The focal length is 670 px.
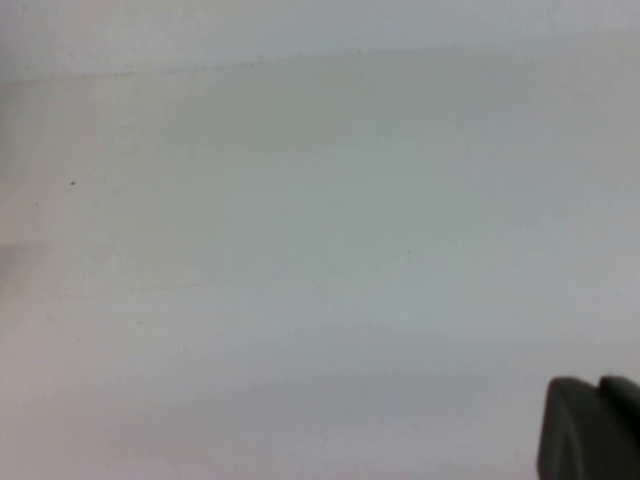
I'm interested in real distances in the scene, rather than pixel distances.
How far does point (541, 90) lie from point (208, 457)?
37.4 cm

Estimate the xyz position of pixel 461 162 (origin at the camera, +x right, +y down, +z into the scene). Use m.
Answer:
(0.093, -0.052, 0.443)

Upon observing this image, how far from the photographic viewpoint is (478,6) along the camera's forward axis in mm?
559

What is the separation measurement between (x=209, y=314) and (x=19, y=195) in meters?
0.180

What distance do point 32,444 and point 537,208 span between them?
296 mm

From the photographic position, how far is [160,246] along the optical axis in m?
0.393

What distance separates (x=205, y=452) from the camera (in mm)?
285

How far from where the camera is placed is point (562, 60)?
0.549m

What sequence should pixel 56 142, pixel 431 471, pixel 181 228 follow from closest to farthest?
1. pixel 431 471
2. pixel 181 228
3. pixel 56 142

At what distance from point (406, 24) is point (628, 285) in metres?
0.311

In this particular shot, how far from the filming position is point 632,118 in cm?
47.1

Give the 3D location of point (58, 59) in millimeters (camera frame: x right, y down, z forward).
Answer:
(-216, -150, 563)

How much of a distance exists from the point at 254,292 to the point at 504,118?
9.36 inches

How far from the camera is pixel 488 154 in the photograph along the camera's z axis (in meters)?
0.448

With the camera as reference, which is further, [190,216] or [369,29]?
[369,29]

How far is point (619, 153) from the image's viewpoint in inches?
17.31

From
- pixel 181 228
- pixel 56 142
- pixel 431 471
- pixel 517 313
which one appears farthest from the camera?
pixel 56 142

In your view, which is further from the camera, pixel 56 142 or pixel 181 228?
pixel 56 142

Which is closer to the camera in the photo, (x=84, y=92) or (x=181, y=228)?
(x=181, y=228)

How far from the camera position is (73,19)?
1.786 feet

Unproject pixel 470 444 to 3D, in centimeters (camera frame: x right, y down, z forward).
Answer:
(6.3, 8.6, 28.1)

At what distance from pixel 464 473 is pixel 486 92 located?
0.327 metres

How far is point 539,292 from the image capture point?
0.346m
